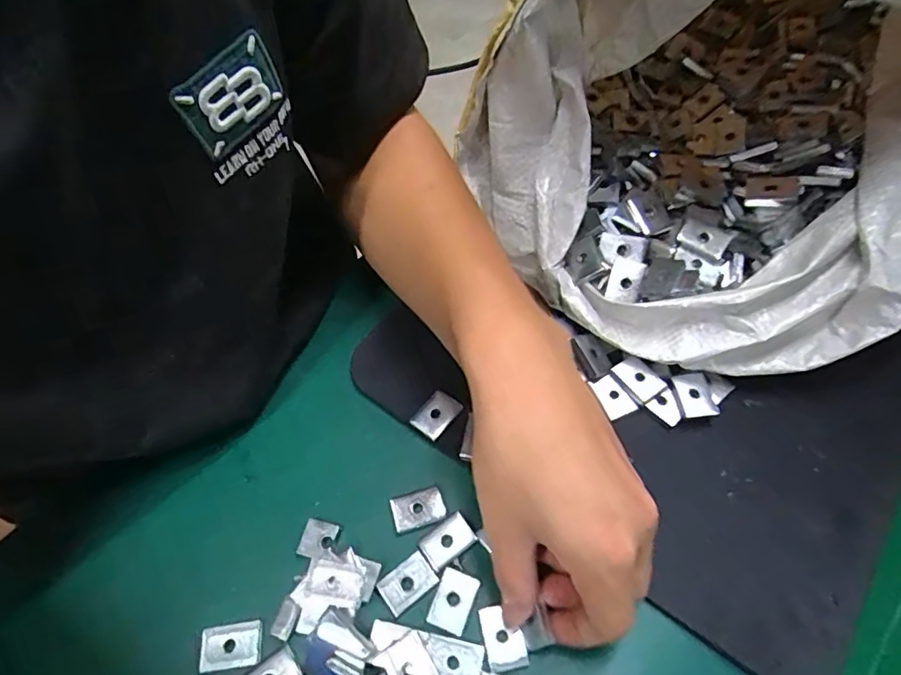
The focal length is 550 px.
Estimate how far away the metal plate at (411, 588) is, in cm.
28.3
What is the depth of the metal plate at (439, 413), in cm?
32.9
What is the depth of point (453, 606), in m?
0.275
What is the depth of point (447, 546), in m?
0.292
